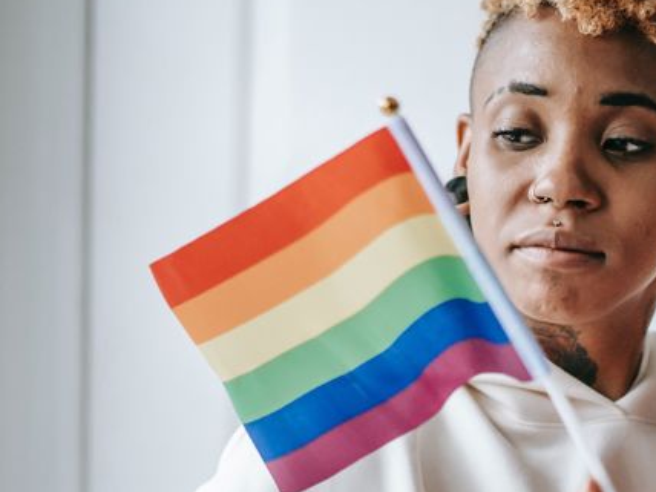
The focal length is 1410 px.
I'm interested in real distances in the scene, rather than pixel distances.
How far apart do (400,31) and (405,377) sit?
0.66m

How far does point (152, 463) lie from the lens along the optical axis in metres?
1.58

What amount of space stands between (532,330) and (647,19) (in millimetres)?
277

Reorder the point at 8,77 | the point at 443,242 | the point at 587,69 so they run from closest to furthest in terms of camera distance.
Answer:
the point at 443,242
the point at 587,69
the point at 8,77

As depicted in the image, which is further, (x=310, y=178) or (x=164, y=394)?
(x=164, y=394)

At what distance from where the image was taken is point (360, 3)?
60.7 inches

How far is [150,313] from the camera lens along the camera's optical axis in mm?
1560

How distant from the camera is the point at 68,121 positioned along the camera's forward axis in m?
1.54

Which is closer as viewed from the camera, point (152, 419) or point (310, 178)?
point (310, 178)

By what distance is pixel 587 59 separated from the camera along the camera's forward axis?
1119 millimetres

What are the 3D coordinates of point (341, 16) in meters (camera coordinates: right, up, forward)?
(0.01, 0.25, 1.54)

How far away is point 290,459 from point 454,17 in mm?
709

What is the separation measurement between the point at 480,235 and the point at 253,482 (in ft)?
0.91

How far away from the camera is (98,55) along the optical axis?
1551mm

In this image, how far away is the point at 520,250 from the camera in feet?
3.70

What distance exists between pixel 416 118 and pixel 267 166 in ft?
0.56

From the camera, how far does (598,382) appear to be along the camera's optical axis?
3.98 feet

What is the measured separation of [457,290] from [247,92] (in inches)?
26.4

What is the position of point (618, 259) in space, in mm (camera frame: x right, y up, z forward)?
(236, -11, 1132)

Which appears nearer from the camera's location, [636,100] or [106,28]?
[636,100]

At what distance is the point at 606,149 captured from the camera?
113 cm

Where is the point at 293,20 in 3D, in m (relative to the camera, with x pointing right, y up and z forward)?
(-0.04, 0.24, 1.54)

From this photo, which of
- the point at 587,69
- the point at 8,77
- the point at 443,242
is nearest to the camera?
the point at 443,242
